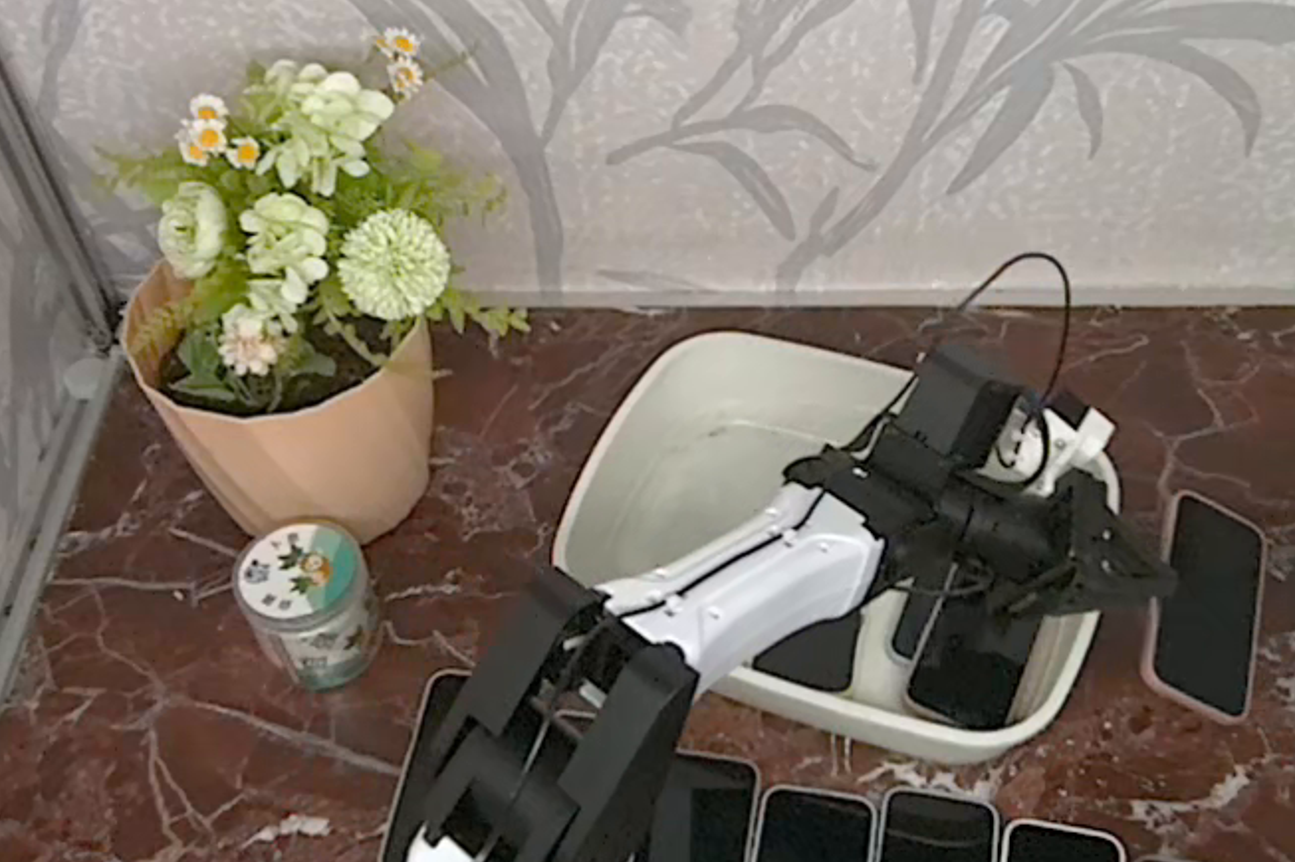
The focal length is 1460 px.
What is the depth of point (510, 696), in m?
0.656
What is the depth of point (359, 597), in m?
0.978
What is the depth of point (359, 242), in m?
0.861
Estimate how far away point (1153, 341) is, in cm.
120.8
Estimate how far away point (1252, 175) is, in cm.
118.7
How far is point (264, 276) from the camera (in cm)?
84.2
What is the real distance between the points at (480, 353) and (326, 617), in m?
0.318
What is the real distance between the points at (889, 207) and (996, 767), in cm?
47.6
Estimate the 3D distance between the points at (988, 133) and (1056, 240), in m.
0.132
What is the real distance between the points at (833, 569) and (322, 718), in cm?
41.4
